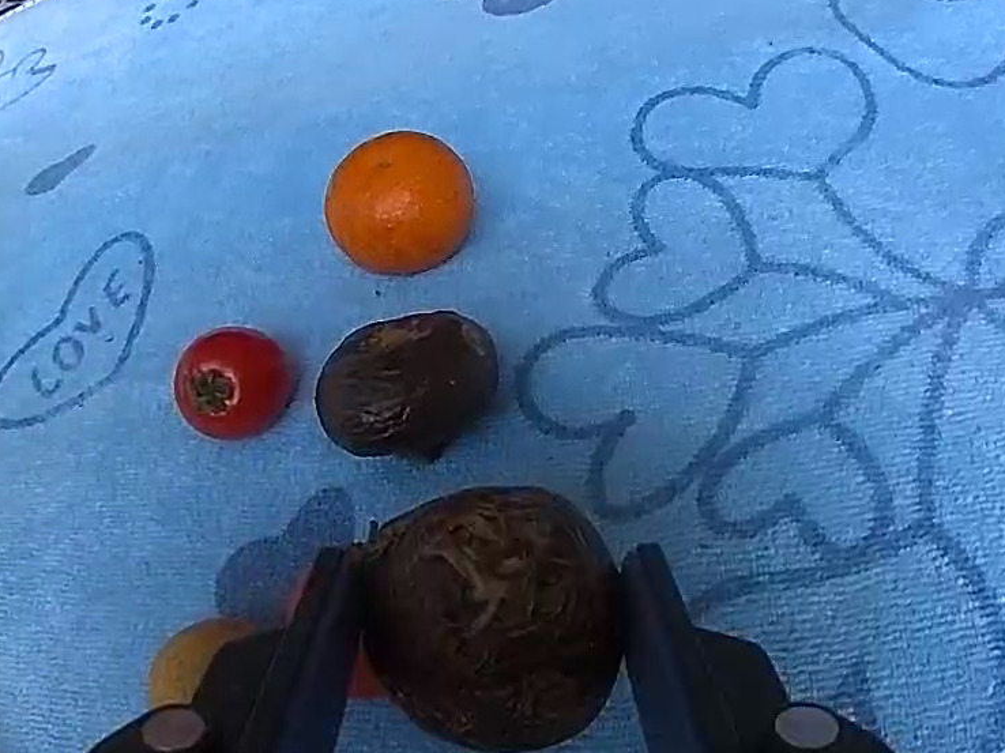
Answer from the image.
breadth of the small red fruit @ (236, 375) (cm): 2.9
estimated width of the orange @ (402, 191) (cm): 4.0
3D dist the dark brown fruit @ (493, 633) to the small red fruit @ (236, 375) (cm): 10.5
the dark brown fruit @ (493, 633) camera distance (cm): 10.8
